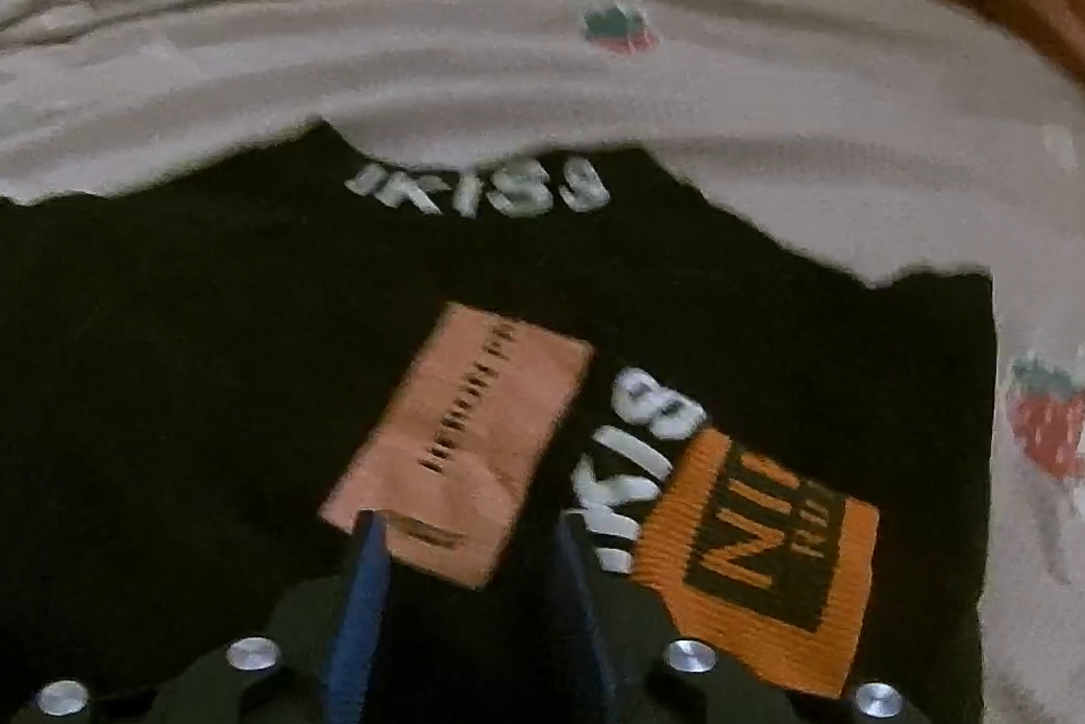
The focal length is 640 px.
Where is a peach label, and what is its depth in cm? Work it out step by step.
Location: (464, 419)
Opposite edges: (388, 405), (535, 472)
Size in pixels = sqrt((535 - 388)^2 + (472 - 405)^2) = 162 px
Actual size ≈ 4.1 cm
Depth = focal length * actual size / size in pixels = 640 * 4.1 / 162 = 16.2 cm
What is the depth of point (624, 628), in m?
0.09
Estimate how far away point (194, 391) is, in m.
0.17
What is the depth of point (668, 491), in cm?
13.3
